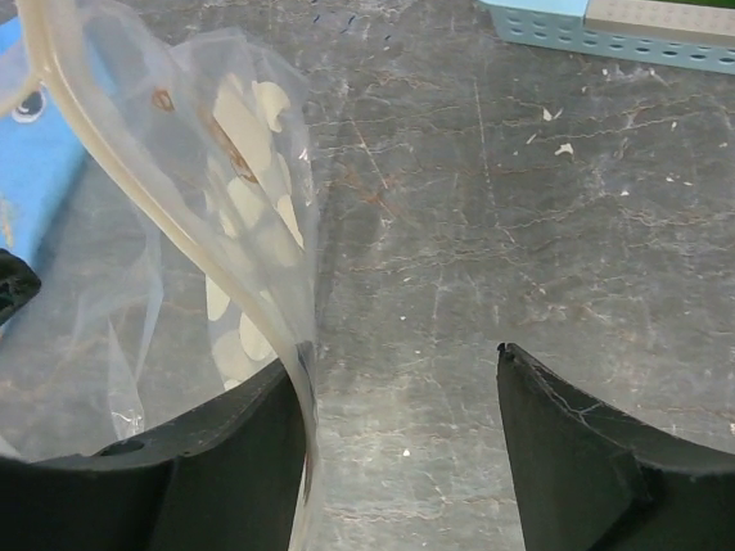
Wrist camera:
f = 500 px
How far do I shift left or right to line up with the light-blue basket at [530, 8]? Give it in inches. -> 2.4in right
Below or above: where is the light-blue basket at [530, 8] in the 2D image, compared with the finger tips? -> above
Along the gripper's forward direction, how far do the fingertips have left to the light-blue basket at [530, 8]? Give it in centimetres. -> 17.9cm
